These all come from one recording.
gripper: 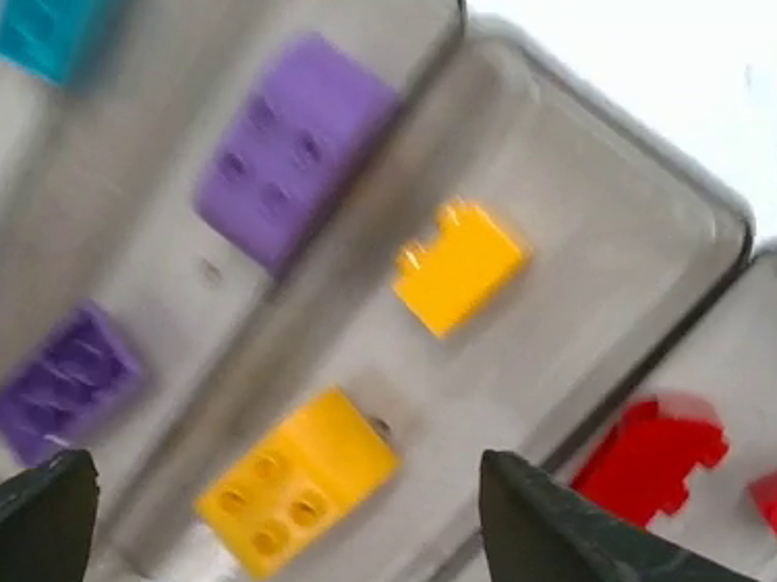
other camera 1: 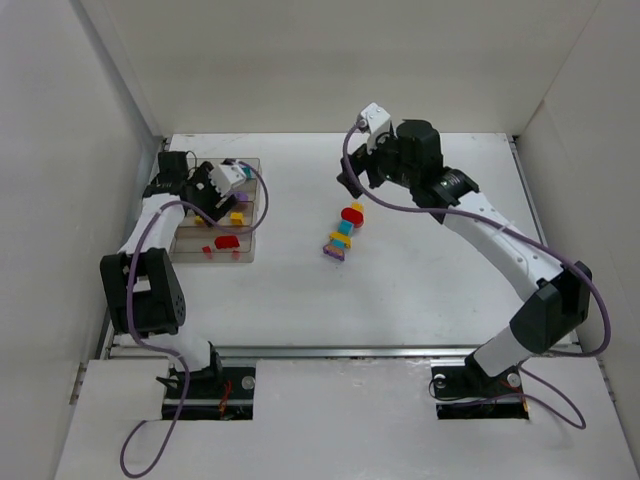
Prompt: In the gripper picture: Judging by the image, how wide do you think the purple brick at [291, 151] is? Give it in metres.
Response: 0.033 m

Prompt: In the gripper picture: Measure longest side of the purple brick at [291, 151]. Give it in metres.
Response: About 0.059 m.

